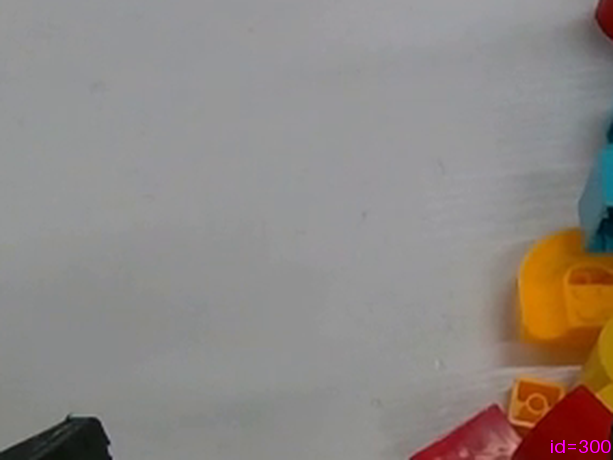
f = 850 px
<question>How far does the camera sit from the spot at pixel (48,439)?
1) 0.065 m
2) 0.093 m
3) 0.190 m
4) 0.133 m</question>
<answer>4</answer>
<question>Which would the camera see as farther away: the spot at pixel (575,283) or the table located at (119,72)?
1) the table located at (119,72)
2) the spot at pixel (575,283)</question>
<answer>1</answer>
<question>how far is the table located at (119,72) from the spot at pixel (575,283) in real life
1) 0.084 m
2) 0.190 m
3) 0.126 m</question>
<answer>2</answer>
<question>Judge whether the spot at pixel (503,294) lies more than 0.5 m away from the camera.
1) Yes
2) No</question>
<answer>2</answer>
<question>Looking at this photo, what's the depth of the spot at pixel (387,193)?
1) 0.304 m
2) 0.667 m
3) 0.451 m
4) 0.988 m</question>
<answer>1</answer>
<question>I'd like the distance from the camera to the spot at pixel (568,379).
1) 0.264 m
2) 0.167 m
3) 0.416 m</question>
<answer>1</answer>
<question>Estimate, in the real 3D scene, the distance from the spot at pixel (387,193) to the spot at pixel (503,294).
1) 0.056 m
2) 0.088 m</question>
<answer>1</answer>
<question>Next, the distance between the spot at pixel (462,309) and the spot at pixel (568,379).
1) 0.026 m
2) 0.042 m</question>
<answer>2</answer>
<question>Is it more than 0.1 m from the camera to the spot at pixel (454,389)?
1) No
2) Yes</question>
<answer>2</answer>
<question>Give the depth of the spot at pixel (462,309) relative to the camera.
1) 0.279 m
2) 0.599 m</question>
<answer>1</answer>
